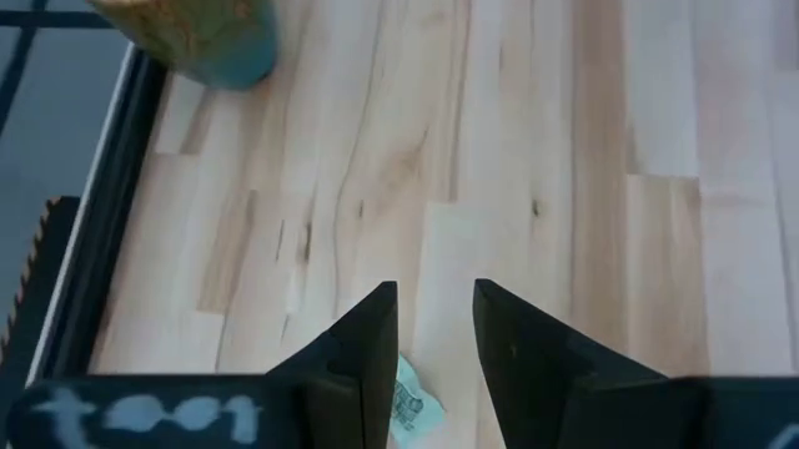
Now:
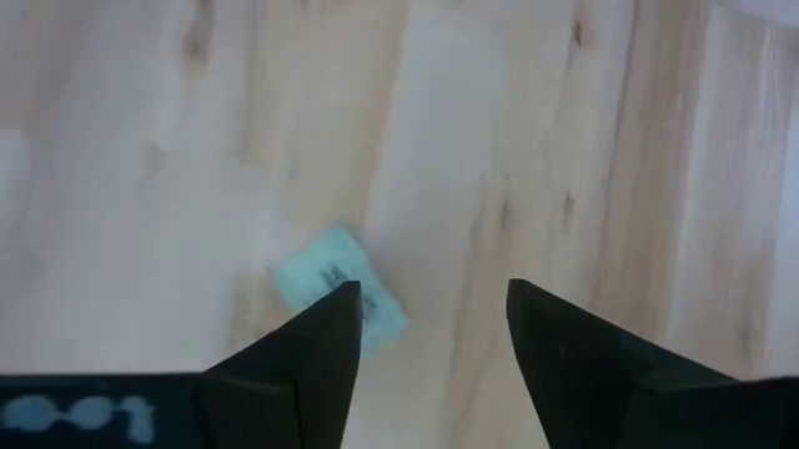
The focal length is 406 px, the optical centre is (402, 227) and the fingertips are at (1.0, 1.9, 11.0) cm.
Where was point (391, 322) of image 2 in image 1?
[435, 416]
